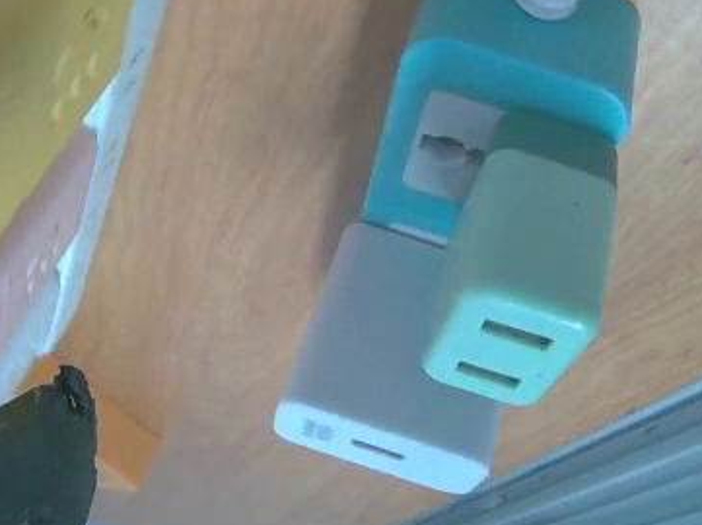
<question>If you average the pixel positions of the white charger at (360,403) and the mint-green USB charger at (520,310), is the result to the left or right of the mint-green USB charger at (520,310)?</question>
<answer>left</answer>
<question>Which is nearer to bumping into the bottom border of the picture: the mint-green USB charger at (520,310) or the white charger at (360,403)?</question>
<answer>the white charger</answer>
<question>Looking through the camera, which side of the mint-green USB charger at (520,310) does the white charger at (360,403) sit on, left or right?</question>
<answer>left</answer>
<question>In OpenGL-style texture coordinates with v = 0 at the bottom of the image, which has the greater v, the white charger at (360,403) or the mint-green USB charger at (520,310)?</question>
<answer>the mint-green USB charger</answer>
